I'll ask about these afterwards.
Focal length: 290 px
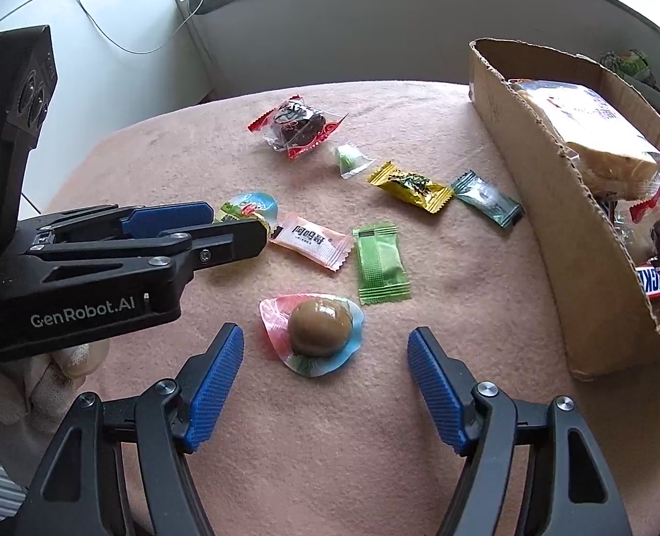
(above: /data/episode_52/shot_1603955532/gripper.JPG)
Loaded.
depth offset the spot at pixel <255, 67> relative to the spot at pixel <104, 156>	30cm
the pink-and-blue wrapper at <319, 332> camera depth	12cm
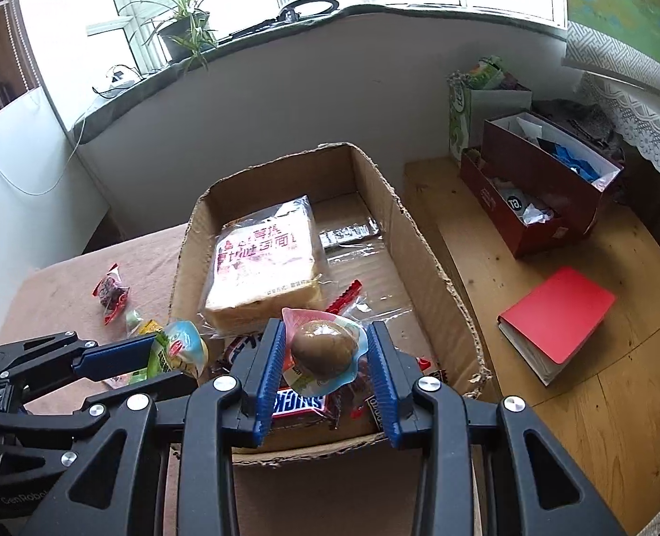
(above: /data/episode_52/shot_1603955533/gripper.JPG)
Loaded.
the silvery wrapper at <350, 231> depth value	28cm
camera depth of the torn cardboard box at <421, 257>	18cm
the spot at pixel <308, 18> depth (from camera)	80cm
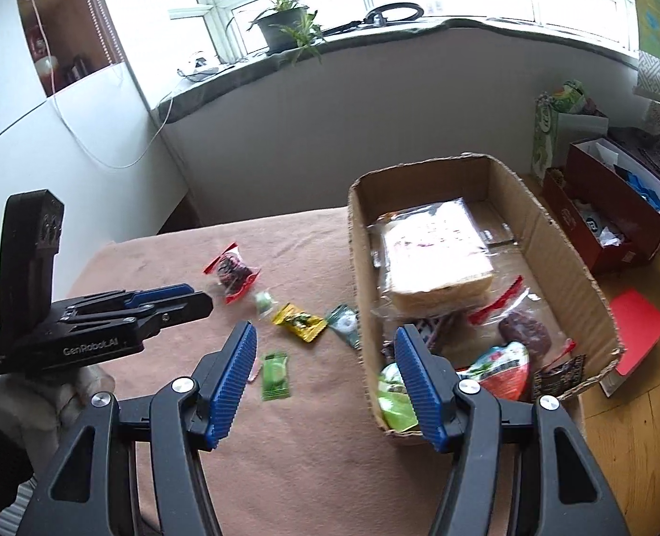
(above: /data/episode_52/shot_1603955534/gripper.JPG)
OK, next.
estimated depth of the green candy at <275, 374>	24cm
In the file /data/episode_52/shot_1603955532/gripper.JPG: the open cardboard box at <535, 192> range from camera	13cm
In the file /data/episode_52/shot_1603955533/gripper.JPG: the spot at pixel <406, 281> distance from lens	22cm
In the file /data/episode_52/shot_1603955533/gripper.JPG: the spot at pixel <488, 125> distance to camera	50cm
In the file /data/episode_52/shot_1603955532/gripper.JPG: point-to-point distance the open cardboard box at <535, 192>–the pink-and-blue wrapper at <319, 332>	13cm
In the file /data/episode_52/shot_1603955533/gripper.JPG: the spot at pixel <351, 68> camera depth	57cm
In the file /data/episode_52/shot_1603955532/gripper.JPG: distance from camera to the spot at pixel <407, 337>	12cm
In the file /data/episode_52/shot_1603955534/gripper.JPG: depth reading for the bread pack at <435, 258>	21cm
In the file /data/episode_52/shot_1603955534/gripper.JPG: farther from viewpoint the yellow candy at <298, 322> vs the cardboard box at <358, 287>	the yellow candy
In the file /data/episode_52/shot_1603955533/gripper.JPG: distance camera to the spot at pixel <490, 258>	53cm
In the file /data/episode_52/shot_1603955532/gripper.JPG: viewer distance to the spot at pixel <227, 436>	11cm
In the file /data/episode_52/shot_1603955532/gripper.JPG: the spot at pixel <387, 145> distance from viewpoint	20cm
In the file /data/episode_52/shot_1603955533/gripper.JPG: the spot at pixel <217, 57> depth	51cm
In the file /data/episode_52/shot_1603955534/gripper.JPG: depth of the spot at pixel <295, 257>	34cm
